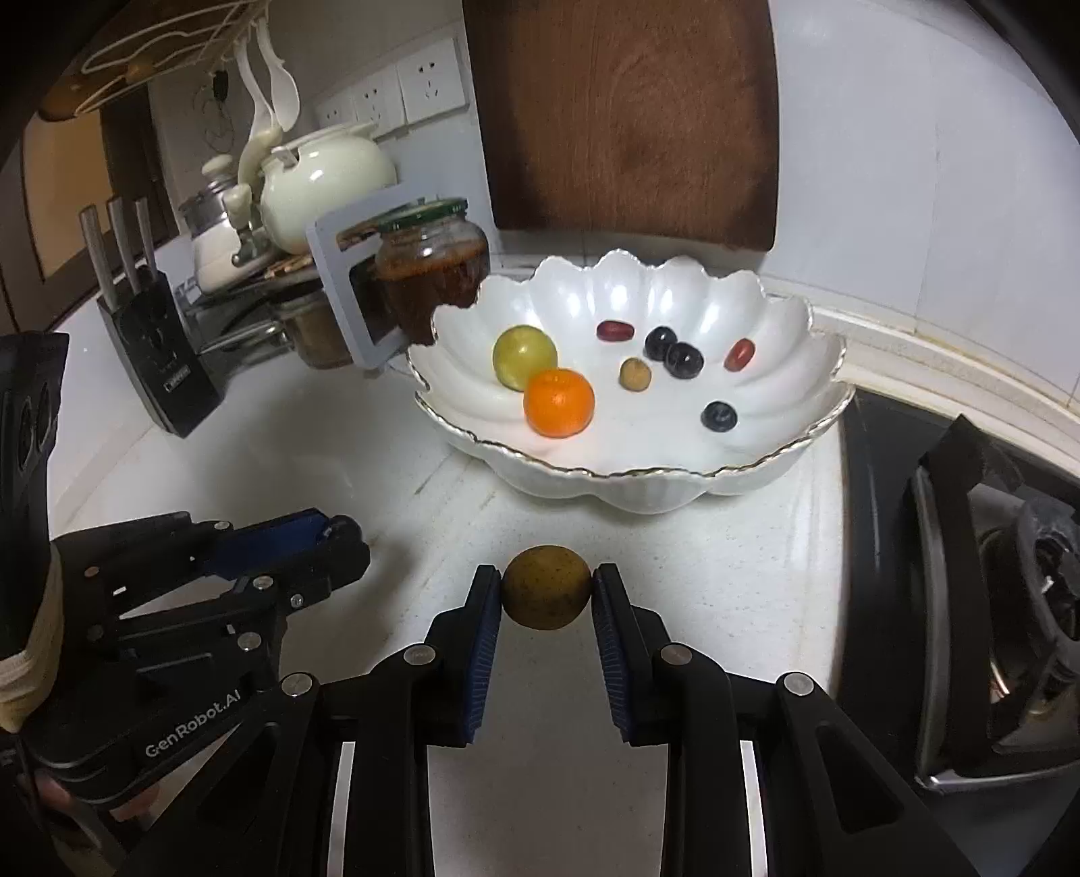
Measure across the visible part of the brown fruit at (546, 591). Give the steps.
Actual span ≈ 2.6 cm
Opposite edges: (546, 544), (546, 631)
Apparent span = 631 - 544 = 87 px
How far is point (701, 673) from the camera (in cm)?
7.0
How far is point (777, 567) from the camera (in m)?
0.19
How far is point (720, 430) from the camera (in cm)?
24.9
